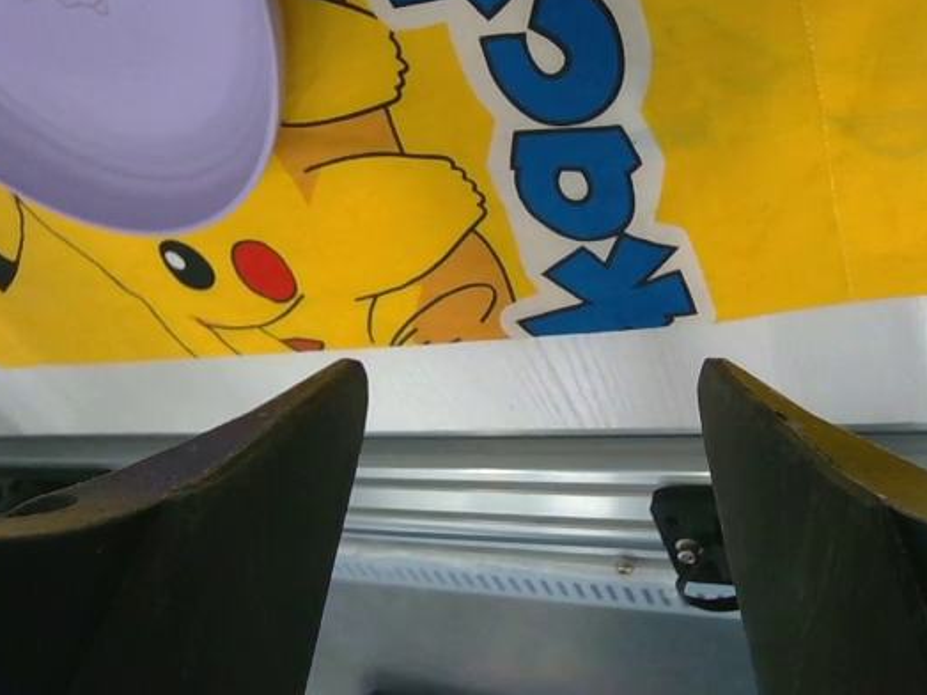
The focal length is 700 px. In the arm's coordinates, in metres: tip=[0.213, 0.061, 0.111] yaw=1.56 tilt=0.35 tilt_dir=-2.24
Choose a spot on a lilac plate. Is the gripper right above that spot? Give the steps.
Lilac plate: pixel (132, 20)
Where the gripper would land: (619, 159)
Offset right in the image ≈ -0.174 m
Offset up in the image ≈ 0.029 m
Image right, in the arm's axes = (cos(yaw), sin(yaw)) = (cos(1.56), sin(1.56)) = (0.011, 1.000)
Image up, in the arm's axes = (-sin(yaw), cos(yaw)) = (-1.000, 0.011)
Move = offset right × image right + offset up × image up = -0.174 × (0.011, 1.000) + 0.029 × (-1.000, 0.011) = (-0.031, -0.174) m
New position = tip + move = (0.213, 0.061) + (-0.031, -0.174) = (0.182, -0.113) m
Length of the move = √((-0.031)² + (-0.174)²) = 0.177 m
Lined up (within 0.02 m)? 0.177 ≥ 0.02, so no
